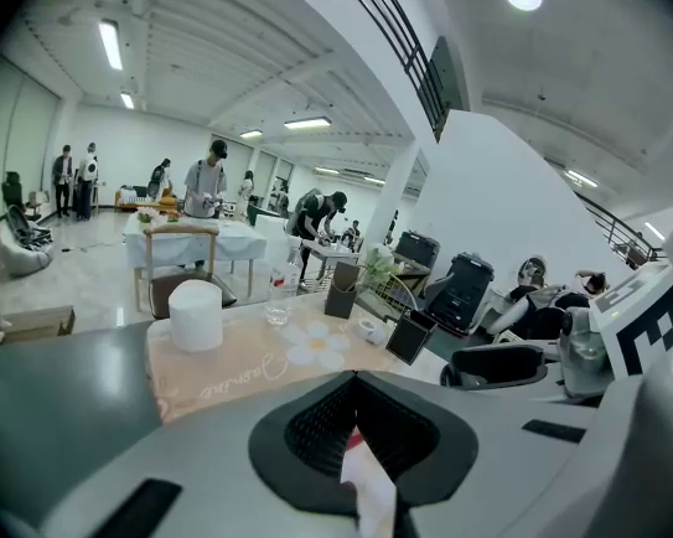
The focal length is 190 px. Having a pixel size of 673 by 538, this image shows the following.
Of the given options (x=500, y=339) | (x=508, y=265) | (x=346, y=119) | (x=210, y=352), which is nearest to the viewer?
(x=210, y=352)

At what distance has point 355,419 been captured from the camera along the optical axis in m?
0.089

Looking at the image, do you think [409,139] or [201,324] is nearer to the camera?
[201,324]

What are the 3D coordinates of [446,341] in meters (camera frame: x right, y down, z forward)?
(1.322, 0.871, 1.928)

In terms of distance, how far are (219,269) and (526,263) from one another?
4504 mm

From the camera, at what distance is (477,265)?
197.5 cm

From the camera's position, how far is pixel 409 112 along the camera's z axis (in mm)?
1898

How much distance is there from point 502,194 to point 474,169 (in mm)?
621

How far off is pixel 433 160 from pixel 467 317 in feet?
8.905

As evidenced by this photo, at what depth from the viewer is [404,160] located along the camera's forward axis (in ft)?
7.890

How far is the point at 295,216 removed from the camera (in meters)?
2.390

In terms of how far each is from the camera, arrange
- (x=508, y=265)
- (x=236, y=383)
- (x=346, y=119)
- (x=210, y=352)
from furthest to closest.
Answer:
(x=346, y=119) > (x=508, y=265) > (x=210, y=352) > (x=236, y=383)

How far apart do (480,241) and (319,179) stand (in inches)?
181.34

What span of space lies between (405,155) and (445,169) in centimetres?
92.1

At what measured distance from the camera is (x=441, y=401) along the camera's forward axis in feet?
0.188

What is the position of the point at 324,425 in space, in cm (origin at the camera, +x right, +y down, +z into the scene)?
(-0.7, 7.0, 6.8)

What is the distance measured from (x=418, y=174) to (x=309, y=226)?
2.833 metres

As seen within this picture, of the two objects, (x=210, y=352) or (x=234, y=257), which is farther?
(x=234, y=257)

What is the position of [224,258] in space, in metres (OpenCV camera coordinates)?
(-1.098, -0.112, 1.722)

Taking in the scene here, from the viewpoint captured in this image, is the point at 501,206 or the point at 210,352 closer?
the point at 210,352

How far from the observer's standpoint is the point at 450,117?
2.599 metres

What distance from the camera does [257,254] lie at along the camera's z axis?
6.536ft

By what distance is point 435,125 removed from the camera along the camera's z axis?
282.6 centimetres
